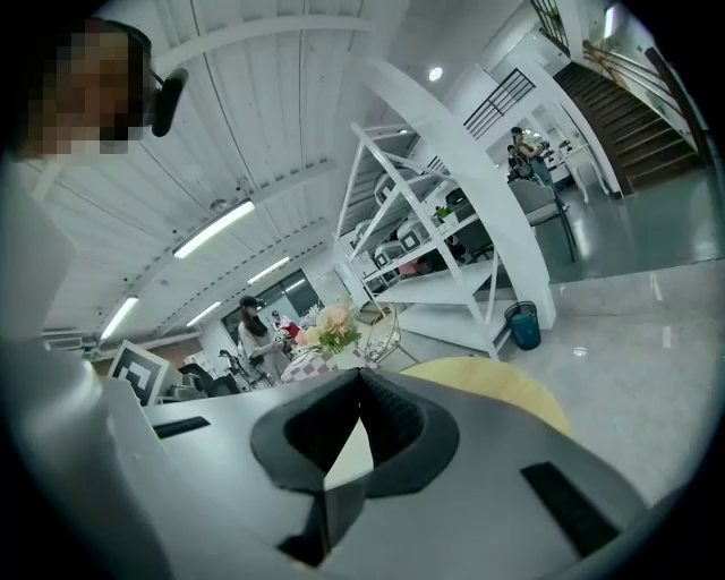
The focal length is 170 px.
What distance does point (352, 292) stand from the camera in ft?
15.603

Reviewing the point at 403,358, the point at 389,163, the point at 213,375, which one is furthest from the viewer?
the point at 213,375

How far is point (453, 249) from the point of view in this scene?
2016mm

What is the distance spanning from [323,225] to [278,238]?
1.157 m

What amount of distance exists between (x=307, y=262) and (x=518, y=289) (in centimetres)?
452.1

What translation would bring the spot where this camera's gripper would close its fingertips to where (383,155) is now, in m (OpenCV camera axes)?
(0.134, -0.874, 0.821)

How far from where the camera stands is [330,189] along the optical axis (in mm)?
3058

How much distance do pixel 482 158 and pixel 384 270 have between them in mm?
1346

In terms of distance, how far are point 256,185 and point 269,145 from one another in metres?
0.612

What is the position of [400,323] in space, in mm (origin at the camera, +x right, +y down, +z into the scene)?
(558, 567, 2519)

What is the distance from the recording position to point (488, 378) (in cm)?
32.0

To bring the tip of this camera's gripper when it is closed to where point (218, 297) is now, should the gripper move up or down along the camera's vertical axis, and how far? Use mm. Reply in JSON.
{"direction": "down", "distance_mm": 254}

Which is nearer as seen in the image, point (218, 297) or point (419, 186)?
point (419, 186)

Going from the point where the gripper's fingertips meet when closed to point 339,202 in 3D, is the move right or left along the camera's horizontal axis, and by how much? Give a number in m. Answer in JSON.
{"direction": "left", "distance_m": 0.488}

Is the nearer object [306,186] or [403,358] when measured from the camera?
[403,358]

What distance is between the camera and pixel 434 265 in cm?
214.1

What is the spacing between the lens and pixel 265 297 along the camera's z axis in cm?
424.0

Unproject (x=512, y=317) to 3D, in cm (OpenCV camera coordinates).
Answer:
(107.7, 23.1, 99.9)

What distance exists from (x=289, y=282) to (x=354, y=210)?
317.6 centimetres

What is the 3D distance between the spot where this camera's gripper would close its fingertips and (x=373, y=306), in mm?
4856

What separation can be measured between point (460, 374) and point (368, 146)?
4.247 ft

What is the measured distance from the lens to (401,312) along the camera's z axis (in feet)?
9.761

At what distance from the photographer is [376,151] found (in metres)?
0.927

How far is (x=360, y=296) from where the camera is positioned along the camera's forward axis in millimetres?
5028

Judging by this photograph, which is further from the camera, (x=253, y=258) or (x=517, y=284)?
(x=253, y=258)

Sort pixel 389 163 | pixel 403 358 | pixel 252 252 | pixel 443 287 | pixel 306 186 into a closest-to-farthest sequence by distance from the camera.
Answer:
pixel 389 163, pixel 443 287, pixel 403 358, pixel 306 186, pixel 252 252

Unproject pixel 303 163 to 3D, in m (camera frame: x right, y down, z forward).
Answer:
(-0.850, -1.724, 2.048)
